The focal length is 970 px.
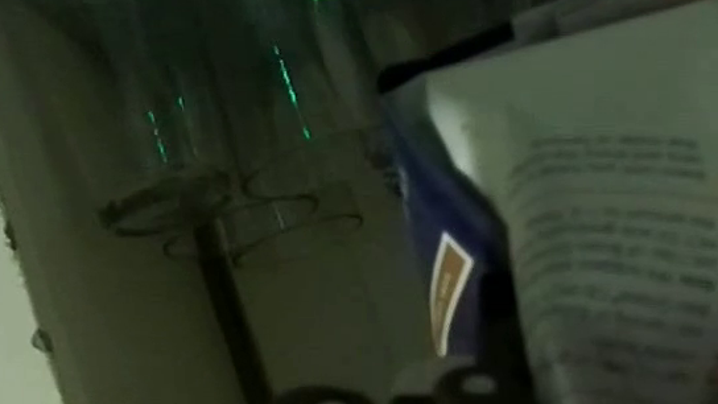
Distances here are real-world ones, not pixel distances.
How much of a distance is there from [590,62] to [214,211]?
0.36m

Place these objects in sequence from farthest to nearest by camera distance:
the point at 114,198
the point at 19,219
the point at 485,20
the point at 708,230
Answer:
the point at 485,20, the point at 114,198, the point at 19,219, the point at 708,230

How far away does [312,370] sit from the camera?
2.152 feet

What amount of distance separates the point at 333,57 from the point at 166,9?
0.08 m

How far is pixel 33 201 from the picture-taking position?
40.6 cm

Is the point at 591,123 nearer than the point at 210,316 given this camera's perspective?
Yes

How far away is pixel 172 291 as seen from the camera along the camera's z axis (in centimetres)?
56.4

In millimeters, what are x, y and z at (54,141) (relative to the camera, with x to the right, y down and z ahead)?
(-135, -27, 457)

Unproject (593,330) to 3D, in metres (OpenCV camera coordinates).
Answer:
(0.036, 0.020, 0.145)

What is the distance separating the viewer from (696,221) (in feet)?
0.49

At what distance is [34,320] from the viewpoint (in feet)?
1.19

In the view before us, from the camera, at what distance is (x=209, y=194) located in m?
0.48

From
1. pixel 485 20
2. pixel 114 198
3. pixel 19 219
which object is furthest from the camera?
pixel 485 20

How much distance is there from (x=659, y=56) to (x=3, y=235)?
0.914ft

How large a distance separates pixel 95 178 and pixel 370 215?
0.756 ft

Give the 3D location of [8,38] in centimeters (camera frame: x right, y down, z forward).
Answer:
(-15.4, -7.2, 45.4)

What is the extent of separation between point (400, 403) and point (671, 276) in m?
0.05

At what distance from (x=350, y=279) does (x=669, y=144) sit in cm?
51.3

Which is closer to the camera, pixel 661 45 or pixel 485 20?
pixel 661 45

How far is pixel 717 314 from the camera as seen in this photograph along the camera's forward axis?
0.469ft

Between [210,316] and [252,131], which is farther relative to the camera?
[210,316]

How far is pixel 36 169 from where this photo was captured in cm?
42.4

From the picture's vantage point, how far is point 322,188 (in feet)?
1.74
